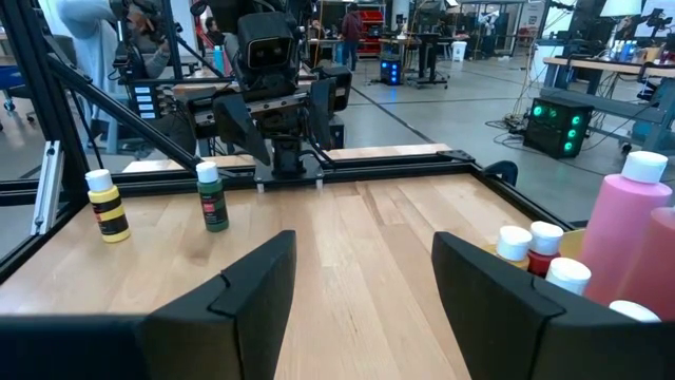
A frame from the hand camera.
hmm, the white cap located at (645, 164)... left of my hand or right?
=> right
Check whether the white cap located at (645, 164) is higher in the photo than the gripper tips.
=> yes
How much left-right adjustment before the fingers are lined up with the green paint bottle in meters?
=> 0.186 m to the left
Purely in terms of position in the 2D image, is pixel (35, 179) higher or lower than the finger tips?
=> higher
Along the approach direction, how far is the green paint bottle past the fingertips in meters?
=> around 0.348 m
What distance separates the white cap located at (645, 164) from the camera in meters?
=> around 0.305 m
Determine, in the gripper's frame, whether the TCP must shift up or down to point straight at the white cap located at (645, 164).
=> down
